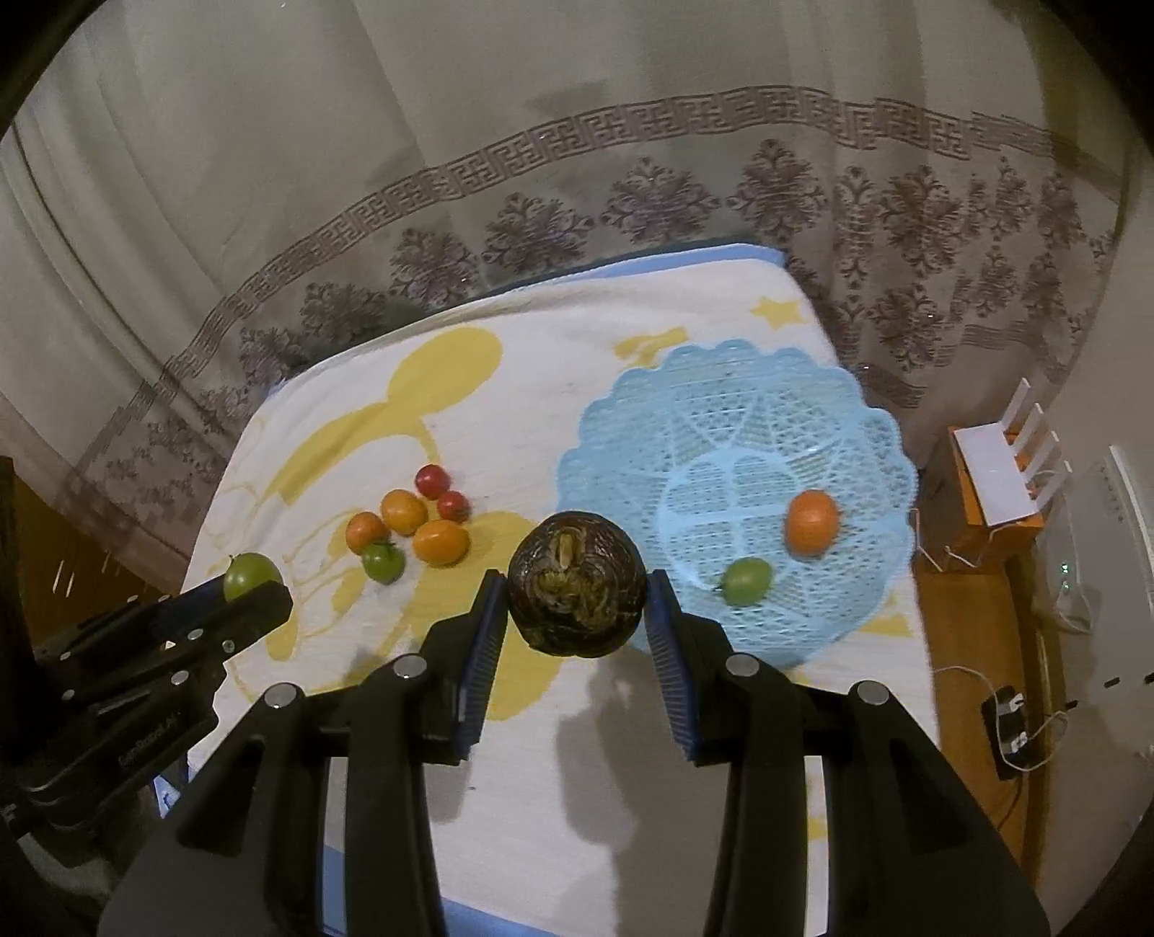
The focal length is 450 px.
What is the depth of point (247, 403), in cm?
61.0
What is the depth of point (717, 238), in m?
0.48
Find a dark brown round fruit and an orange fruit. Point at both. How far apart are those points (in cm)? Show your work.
Dark brown round fruit: pixel (578, 571), depth ≈ 10.9 cm
Orange fruit: pixel (442, 541), depth ≈ 31.8 cm
Difference across the image ≈ 10.1 cm
Depth difference = 31.8 - 10.9 = 20.9 cm
Straight-line distance = √(difference across the image² + depth difference²) = √(10.1² + 20.9²) = 23.2 cm
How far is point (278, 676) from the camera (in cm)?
32.2
